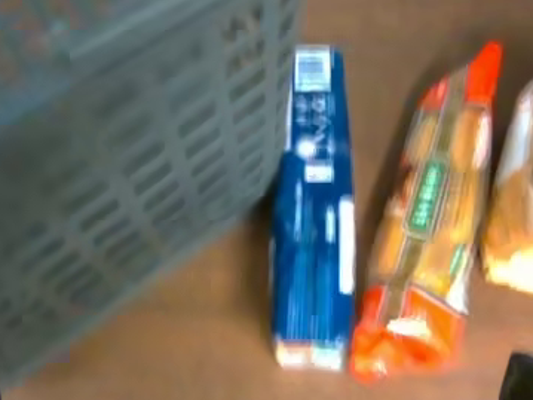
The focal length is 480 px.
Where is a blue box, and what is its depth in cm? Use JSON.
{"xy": [315, 202], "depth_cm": 37.2}
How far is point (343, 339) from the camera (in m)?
0.325
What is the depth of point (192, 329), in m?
0.405
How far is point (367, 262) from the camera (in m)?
0.419
